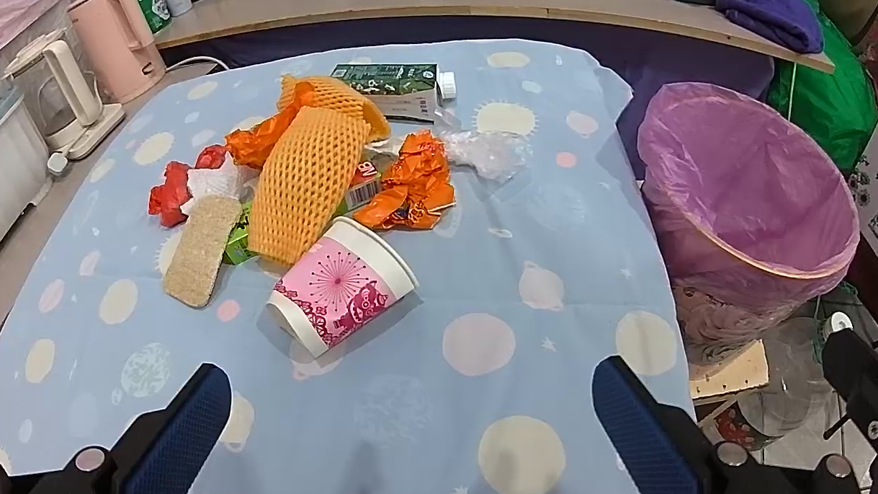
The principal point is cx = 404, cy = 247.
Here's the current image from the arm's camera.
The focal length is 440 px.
What is the position of the pink paper cup in cm, measured from the camera along the axes x right, y down, z forward?
(-4.0, 4.1, 27.9)
